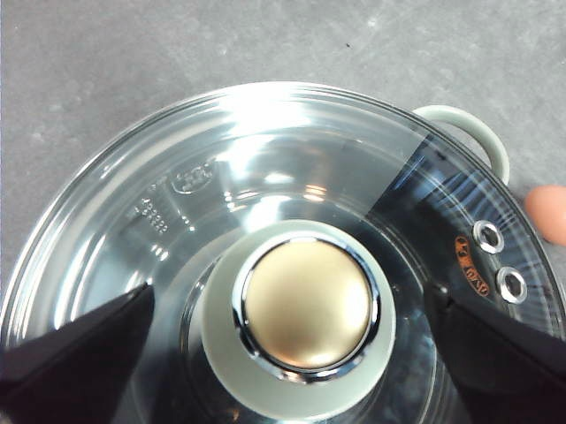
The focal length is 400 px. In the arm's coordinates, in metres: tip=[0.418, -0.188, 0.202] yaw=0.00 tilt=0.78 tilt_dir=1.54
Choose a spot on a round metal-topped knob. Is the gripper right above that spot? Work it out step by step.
Round metal-topped knob: pixel (307, 296)
Where the gripper would land: (289, 293)
Gap right in the picture ≈ 0.006 m
Gap up in the picture ≈ -0.004 m
Picture right, in the arm's axes = (cos(yaw), sin(yaw)) = (cos(0.00), sin(0.00)) = (1.000, 0.000)
Picture up, in the arm's axes = (-sin(yaw), cos(yaw)) = (0.000, 1.000)
Move = gap right * picture right + gap up * picture up = 0.006 * (1.000, 0.000) + (-0.004) * (0.000, 1.000) = (0.006, -0.004) m
Target = tip + move = (0.418, -0.188) + (0.006, -0.004) = (0.424, -0.192) m
Distance to move = sqrt(0.006^2 + (-0.004)^2) = 0.007 m
Lined up (within 0.02 m)? 0.007 < 0.02, so yes
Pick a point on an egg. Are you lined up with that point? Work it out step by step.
Egg: pixel (545, 202)
Where the gripper would land: (289, 293)
Gap right in the picture ≈ 0.209 m
Gap up in the picture ≈ 0.109 m
Picture right, in the arm's axes = (cos(yaw), sin(yaw)) = (cos(0.00), sin(0.00)) = (1.000, 0.000)
Picture up, in the arm's axes = (-sin(yaw), cos(yaw)) = (0.000, 1.000)
Move = gap right * picture right + gap up * picture up = 0.209 * (1.000, 0.000) + 0.109 * (0.000, 1.000) = (0.209, 0.109) m
Target = tip + move = (0.418, -0.188) + (0.209, 0.109) = (0.627, -0.079) m
Distance to move = sqrt(0.209^2 + 0.109^2) = 0.236 m
Lined up (within 0.02 m)? 0.236 >= 0.02, so no
